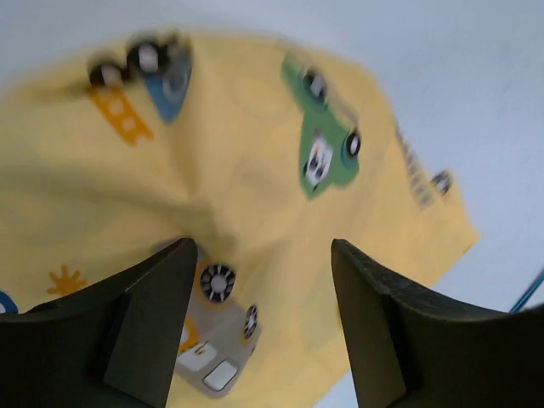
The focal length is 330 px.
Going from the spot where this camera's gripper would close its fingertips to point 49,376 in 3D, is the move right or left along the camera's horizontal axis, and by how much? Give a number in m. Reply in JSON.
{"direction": "left", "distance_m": 0.034}

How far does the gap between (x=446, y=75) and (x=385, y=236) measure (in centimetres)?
14.2

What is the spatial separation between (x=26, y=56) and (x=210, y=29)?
10.2cm

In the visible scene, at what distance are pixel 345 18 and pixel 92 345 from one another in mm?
250

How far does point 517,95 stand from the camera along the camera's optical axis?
302 mm

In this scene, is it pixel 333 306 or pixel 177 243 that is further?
pixel 333 306

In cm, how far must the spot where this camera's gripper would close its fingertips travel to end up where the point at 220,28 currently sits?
14.5

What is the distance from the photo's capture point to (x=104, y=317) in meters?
0.071

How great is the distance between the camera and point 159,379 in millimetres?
104

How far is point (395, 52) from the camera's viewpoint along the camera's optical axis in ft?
0.827

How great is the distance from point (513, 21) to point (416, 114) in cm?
12.9

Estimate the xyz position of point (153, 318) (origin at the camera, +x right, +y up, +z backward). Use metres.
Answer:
(-0.036, -0.033, -0.099)

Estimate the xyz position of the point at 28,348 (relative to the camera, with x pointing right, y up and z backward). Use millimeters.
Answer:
(-38, -22, -51)

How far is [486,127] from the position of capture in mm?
295

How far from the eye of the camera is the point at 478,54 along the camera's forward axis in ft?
0.917

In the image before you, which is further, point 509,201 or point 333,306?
point 509,201

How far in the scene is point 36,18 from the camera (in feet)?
0.580

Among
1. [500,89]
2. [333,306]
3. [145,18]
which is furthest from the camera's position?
[500,89]

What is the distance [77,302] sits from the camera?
3.05 inches

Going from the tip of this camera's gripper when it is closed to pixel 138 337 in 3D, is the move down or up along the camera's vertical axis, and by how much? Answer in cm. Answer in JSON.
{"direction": "down", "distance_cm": 1.8}

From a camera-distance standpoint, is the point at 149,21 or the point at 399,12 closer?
the point at 149,21

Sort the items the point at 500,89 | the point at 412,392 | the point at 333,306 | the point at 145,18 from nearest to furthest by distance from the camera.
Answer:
1. the point at 412,392
2. the point at 145,18
3. the point at 333,306
4. the point at 500,89

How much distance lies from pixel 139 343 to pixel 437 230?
27.4 centimetres

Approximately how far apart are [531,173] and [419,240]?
14.7cm

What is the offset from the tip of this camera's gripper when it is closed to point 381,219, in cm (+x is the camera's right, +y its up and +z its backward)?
(9.1, 0.7, -11.7)

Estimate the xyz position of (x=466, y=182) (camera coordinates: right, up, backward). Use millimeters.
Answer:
(173, 24, -298)

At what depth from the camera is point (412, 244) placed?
286 mm
